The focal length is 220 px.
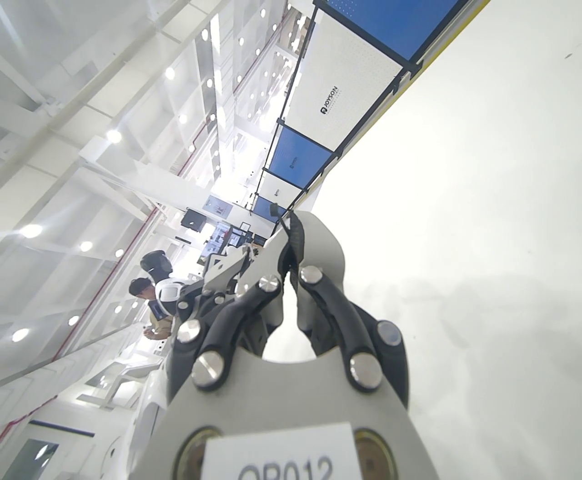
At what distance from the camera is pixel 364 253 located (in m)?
0.28

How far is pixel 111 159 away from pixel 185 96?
3052mm

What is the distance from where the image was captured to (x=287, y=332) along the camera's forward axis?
40.6 cm

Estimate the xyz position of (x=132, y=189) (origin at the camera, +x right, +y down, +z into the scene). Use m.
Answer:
(-3.940, -1.006, 4.952)

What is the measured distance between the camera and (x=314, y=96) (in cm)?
239.6

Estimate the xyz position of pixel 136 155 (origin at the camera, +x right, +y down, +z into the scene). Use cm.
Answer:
(-435.5, -207.8, 558.2)

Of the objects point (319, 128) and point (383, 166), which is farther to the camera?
point (319, 128)

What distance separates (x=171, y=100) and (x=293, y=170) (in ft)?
15.81

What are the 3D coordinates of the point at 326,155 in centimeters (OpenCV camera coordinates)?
(51.5, -114.6, 315.3)

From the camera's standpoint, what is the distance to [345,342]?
0.234 feet

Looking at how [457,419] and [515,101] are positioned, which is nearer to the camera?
[457,419]

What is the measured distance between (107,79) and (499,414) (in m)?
7.04

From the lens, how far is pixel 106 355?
19.968 ft

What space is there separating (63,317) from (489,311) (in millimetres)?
8512

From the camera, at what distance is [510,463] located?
0.304 ft

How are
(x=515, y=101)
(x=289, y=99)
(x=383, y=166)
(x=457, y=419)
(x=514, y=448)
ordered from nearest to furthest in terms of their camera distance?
(x=514, y=448), (x=457, y=419), (x=515, y=101), (x=383, y=166), (x=289, y=99)

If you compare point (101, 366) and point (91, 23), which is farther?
point (101, 366)

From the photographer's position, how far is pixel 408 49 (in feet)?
5.89

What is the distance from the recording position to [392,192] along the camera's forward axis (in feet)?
0.93

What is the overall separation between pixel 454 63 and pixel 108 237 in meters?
8.10

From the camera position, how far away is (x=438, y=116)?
0.852 feet

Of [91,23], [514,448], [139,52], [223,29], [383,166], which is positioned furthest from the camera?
[223,29]

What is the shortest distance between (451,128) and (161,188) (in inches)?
233.73
